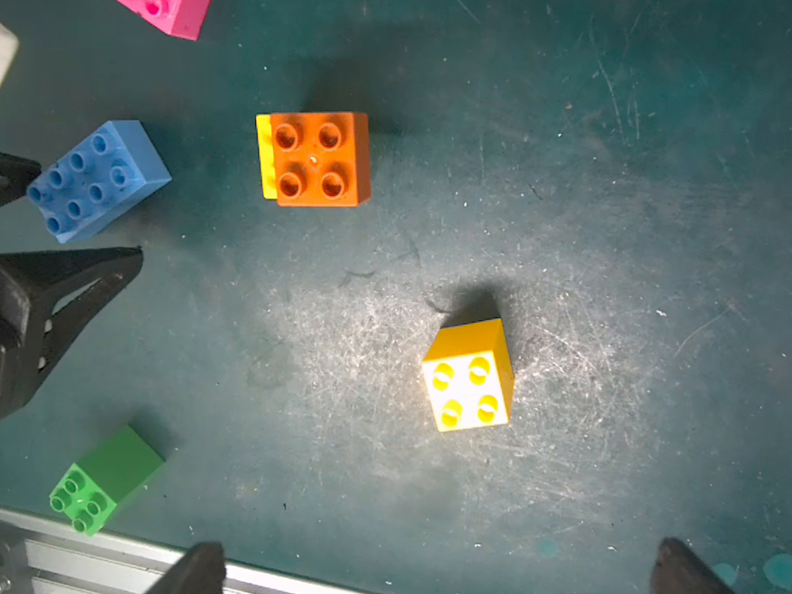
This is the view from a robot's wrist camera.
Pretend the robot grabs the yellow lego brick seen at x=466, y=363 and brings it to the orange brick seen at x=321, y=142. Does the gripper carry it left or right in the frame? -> Left
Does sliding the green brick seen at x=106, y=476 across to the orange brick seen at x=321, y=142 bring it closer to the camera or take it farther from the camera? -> Closer
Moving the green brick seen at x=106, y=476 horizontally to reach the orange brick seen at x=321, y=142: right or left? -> Right
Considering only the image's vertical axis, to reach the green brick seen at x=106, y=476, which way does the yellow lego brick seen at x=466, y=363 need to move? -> Down
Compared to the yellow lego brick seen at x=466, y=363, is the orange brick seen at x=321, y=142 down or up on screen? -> Up
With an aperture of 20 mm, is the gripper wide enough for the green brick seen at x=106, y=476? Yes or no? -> No
